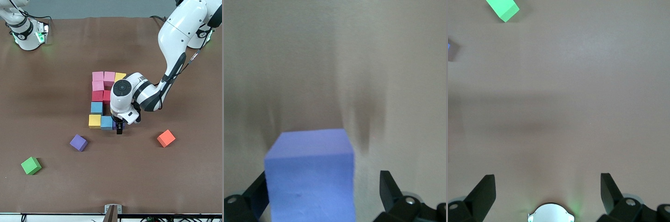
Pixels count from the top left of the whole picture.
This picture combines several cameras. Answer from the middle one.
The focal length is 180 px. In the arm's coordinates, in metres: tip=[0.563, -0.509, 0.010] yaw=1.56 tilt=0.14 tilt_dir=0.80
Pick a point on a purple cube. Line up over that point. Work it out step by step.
Purple cube: pixel (310, 178)
Going straight down, the gripper lands at: (327, 180)
Offset right in the image ≈ -0.011 m
Offset up in the image ≈ 0.030 m
Image right, in the arm's axes = (cos(yaw), sin(yaw)) = (cos(1.56), sin(1.56)) = (0.011, 1.000)
Image up, in the arm's axes = (-sin(yaw), cos(yaw)) = (-1.000, 0.011)
Move = offset right × image right + offset up × image up = -0.011 × (0.011, 1.000) + 0.030 × (-1.000, 0.011) = (-0.030, -0.011) m
New position = tip + move = (0.563, -0.509) + (-0.030, -0.011) = (0.533, -0.520) m
Distance to move = √((-0.030)² + (-0.011)²) = 0.032 m
Lined up already (within 0.02 m)? 0.032 ≥ 0.02, so no
